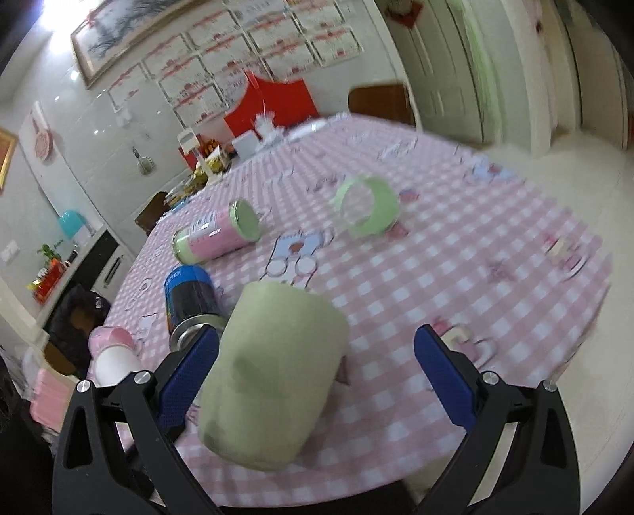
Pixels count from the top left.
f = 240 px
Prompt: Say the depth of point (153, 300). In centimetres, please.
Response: 37.6 centimetres.

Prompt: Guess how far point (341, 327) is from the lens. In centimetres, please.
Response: 14.2 centimetres.

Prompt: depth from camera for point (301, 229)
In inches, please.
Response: 12.8 inches.

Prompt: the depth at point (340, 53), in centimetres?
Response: 100.4 centimetres.

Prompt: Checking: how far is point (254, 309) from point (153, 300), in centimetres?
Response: 36.5 centimetres.

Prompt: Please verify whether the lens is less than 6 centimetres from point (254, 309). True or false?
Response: False.

